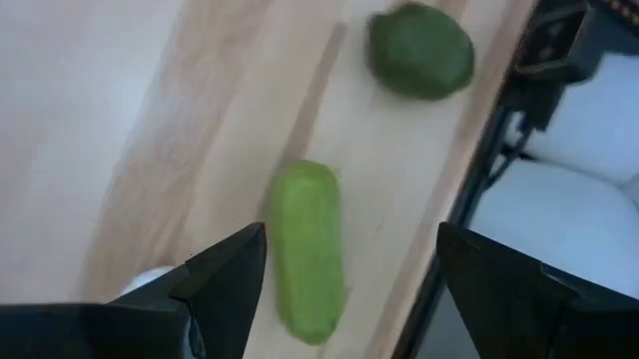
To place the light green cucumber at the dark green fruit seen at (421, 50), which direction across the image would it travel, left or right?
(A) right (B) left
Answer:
(A)
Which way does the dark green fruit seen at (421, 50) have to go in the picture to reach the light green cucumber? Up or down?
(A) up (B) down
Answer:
(B)
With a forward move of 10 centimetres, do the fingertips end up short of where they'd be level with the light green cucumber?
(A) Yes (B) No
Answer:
(B)
